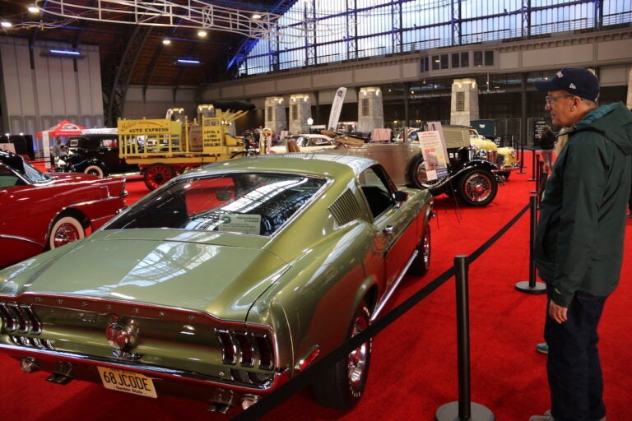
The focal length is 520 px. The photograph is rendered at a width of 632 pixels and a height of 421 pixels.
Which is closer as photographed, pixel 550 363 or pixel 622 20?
pixel 550 363

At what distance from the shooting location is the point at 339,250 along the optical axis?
305 centimetres

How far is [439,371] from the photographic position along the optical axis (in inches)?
142

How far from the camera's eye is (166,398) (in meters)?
3.29

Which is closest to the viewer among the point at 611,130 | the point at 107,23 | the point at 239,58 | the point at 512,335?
the point at 611,130

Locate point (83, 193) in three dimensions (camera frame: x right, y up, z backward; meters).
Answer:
(-3.03, 0.22, -6.77)

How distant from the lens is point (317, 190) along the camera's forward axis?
11.3 feet

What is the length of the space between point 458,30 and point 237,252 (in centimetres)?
3406

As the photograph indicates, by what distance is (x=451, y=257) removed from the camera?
6766 millimetres

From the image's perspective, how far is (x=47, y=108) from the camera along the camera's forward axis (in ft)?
118

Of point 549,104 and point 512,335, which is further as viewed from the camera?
point 512,335

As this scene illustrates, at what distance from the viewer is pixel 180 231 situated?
317 centimetres

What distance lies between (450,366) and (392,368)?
0.42 m

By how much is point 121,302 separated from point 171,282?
243mm

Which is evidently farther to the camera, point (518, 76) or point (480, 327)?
point (518, 76)

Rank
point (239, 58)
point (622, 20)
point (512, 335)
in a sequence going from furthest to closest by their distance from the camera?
point (239, 58) > point (622, 20) > point (512, 335)

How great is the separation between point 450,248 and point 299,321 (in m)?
5.21

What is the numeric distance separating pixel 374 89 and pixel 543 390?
34754 mm

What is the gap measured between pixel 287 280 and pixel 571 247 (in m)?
1.30

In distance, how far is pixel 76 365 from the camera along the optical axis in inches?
103

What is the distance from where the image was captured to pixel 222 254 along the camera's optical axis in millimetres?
2789

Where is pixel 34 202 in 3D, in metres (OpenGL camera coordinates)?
(-3.25, 0.09, -5.99)

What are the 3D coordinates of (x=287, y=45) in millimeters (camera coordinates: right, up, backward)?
(-2278, 13242, -41719)
